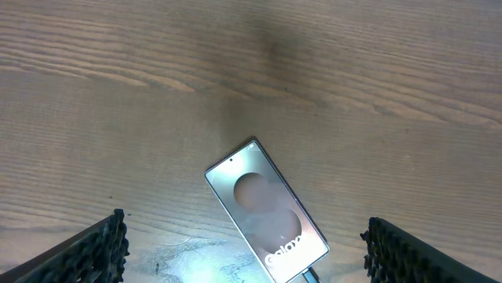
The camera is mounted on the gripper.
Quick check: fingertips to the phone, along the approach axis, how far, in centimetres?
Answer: The forward offset of the phone from the gripper's fingertips along the tool axis is 16.8cm.
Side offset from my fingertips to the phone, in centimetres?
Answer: To be in line with the phone, the fingertips should slide 1.5cm right.
